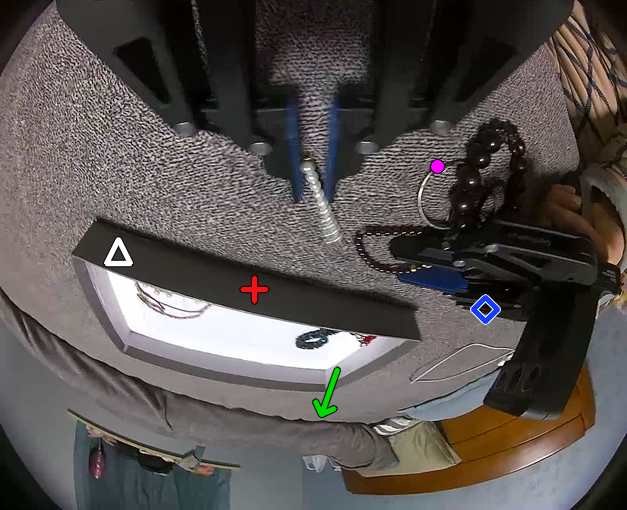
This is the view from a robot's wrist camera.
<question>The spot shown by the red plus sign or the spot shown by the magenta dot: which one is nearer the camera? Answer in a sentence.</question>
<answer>Comparing the spot shown by the red plus sign with the spot shown by the magenta dot, the nearer to the camera is the spot shown by the magenta dot.</answer>
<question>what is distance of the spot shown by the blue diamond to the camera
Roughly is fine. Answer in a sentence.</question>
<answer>The camera is separated from the spot shown by the blue diamond by 16 cm.</answer>
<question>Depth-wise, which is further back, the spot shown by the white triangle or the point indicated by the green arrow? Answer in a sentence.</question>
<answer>Between the spot shown by the white triangle and the point indicated by the green arrow, the more distant from the lens is the point indicated by the green arrow.</answer>
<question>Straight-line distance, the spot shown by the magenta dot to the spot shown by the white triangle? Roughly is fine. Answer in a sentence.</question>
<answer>The distance separating the spot shown by the magenta dot and the spot shown by the white triangle is roughly 20 cm.</answer>
